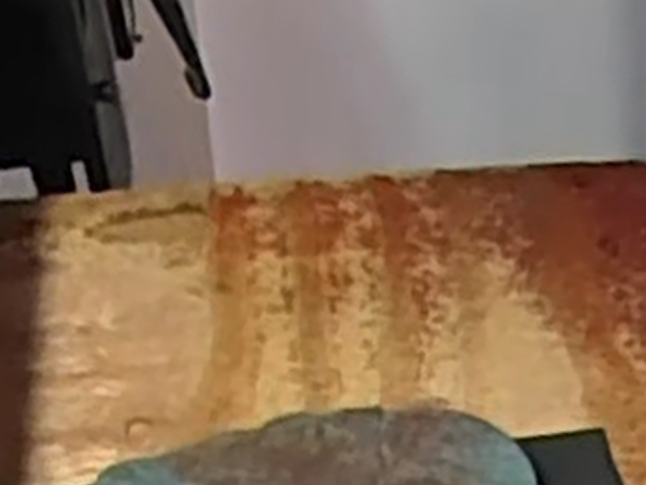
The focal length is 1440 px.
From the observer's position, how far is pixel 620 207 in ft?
2.243

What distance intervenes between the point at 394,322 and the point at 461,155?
1.185 meters

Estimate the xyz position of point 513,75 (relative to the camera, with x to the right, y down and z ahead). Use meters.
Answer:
(0.234, -0.207, 1.768)

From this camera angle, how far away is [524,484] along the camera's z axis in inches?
20.59

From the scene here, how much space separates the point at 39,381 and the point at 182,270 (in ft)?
0.274

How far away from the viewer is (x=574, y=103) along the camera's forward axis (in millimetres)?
1798

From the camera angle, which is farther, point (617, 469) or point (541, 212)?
point (541, 212)

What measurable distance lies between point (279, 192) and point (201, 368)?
0.117 meters

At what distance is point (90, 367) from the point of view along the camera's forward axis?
2.045 ft

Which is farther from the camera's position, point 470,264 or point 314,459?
point 470,264

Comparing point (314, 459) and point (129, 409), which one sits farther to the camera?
point (129, 409)

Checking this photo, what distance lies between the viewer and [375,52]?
5.526 ft

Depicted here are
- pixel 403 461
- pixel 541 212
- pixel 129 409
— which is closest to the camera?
pixel 403 461

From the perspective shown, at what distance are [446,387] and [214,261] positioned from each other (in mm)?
131

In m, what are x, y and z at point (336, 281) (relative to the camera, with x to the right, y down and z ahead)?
(0.006, 0.018, 0.654)

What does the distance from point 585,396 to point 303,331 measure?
0.412ft

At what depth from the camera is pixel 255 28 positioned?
1.646m

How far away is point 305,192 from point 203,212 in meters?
0.049

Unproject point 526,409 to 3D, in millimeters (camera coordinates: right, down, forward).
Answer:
(84, 70, 594)

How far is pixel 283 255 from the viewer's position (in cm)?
66.9

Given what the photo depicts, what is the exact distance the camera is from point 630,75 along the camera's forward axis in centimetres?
182.5

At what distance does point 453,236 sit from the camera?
67.5 centimetres

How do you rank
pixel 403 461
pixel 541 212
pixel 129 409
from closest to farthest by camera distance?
pixel 403 461 → pixel 129 409 → pixel 541 212
